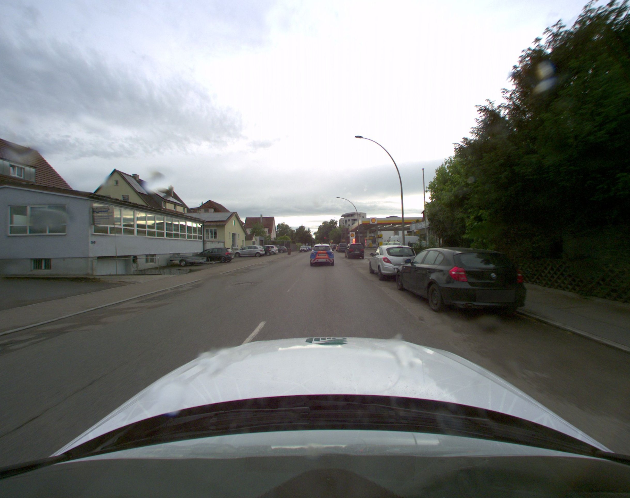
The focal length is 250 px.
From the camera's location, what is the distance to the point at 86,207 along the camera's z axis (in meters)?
14.9

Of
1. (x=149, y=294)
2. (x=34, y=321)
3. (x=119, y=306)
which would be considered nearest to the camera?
(x=34, y=321)

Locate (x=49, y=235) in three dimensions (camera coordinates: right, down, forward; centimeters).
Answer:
(-1530, -81, 1495)

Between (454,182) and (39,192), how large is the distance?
76.5ft

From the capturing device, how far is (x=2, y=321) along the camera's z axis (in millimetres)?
5973

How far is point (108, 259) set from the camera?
54.7 ft

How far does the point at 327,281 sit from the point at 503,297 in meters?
6.27

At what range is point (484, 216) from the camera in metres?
9.44

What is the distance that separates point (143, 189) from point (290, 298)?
134 feet

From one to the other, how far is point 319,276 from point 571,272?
8.31m

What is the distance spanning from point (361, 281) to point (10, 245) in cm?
2006

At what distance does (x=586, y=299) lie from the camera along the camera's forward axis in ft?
18.4

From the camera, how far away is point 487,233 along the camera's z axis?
31.0 ft

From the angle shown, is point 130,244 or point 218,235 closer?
point 130,244

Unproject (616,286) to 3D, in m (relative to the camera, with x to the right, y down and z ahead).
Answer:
(6.50, 0.80, 5.18)

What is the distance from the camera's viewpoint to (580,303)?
533cm

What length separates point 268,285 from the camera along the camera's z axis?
9.57 m

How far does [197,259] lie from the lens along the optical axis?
2193 cm

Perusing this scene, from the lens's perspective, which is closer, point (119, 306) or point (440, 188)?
point (119, 306)

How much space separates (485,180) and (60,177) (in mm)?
37724

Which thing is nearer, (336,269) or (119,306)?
(119,306)

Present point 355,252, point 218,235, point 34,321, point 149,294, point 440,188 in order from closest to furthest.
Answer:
point 34,321 < point 149,294 < point 440,188 < point 355,252 < point 218,235

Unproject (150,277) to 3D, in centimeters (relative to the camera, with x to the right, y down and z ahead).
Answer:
(-861, 147, 1352)
